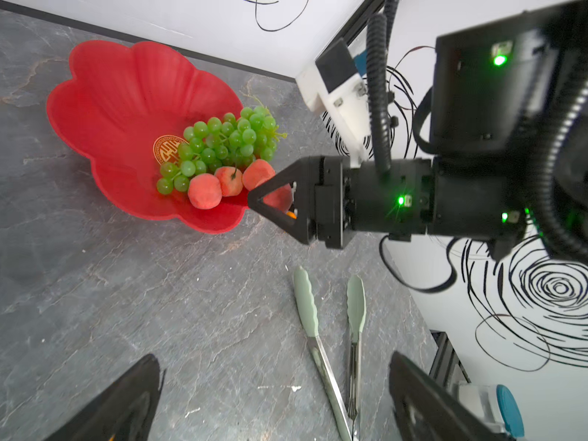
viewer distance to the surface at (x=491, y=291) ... 575 mm
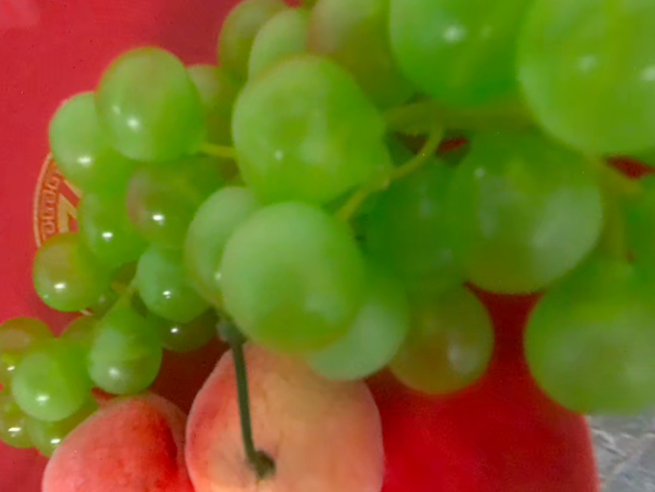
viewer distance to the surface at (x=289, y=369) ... 115 mm
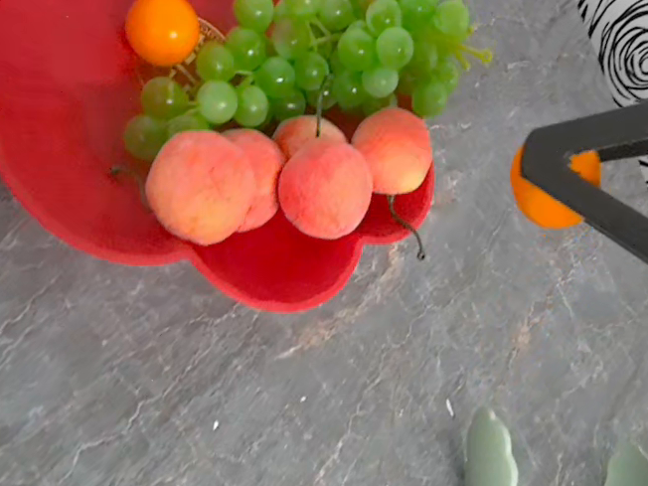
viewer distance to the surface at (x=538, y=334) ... 441 mm
